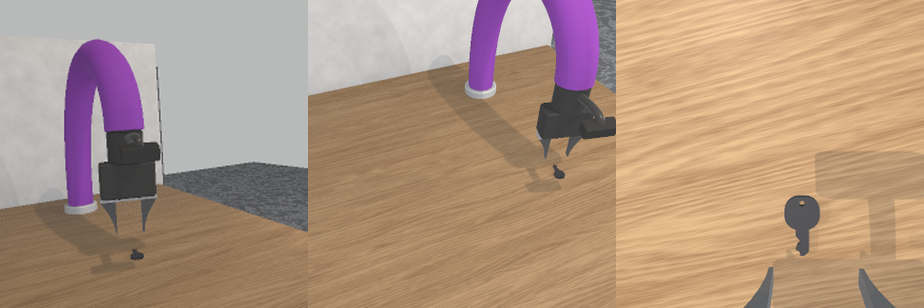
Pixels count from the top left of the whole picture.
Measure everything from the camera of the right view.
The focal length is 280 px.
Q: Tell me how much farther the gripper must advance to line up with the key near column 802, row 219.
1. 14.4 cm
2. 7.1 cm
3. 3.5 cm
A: 3. 3.5 cm
